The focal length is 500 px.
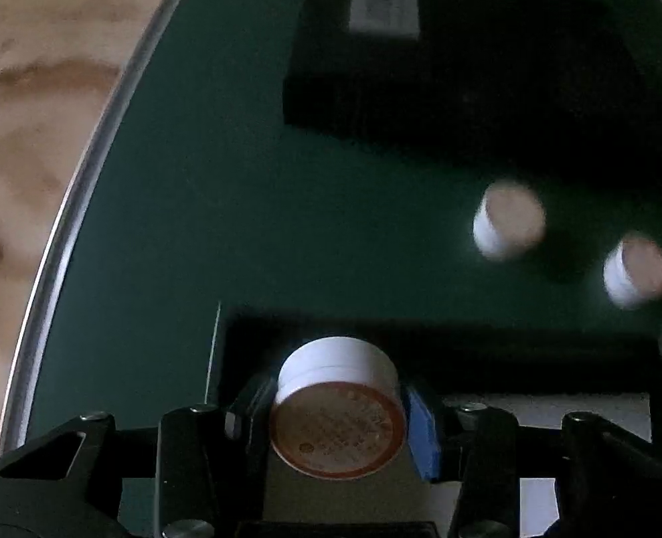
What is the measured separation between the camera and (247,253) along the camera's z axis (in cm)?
28.2

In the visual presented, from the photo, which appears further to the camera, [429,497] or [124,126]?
[124,126]

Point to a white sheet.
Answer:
[557,405]

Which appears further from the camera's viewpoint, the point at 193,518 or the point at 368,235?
the point at 368,235

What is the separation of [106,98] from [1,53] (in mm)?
167

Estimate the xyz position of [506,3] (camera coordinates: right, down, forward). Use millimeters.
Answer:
(136, -206, 332)

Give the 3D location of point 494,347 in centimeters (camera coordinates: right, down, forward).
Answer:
(7.3, 3.5, 21.4)

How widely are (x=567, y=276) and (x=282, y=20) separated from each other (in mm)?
295

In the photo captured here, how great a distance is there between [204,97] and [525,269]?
24.5 centimetres

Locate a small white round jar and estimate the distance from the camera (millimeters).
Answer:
(336, 410), 117 millimeters

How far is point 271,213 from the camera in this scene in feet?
0.965

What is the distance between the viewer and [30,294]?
273 millimetres

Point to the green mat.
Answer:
(189, 209)

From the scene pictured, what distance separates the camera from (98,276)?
0.891 ft

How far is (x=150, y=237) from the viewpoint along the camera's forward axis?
28.4cm

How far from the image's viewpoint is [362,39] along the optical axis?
0.299m

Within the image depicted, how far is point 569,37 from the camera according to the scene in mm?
320

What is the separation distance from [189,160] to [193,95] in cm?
6.1

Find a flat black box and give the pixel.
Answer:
(458, 57)

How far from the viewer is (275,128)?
323 mm

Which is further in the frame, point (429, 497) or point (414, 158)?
point (414, 158)
